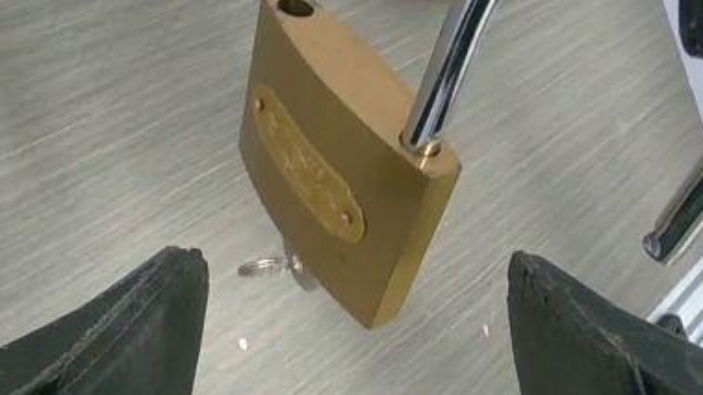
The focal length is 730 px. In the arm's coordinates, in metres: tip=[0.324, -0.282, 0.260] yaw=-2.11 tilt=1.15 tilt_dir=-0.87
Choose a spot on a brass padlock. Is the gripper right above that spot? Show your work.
Brass padlock: at (334, 184)
Going straight down, the gripper lands at: (56, 284)
Gap right in the image ≈ 0.003 m
Gap up in the image ≈ 0.018 m
Image right, in the arm's axes = (cos(yaw), sin(yaw)) = (cos(-2.11), sin(-2.11)) = (-0.513, -0.858)
Image up, in the arm's axes = (-sin(yaw), cos(yaw)) = (0.858, -0.513)
Move = gap right × image right + gap up × image up = 0.003 × (-0.513, -0.858) + 0.018 × (0.858, -0.513) = (0.014, -0.012) m
Target = tip + move = (0.324, -0.282) + (0.014, -0.012) = (0.338, -0.294) m
Distance to move = √(0.014² + (-0.012)²) = 0.018 m
Lined up (within 0.02 m)? 0.018 < 0.02, so yes
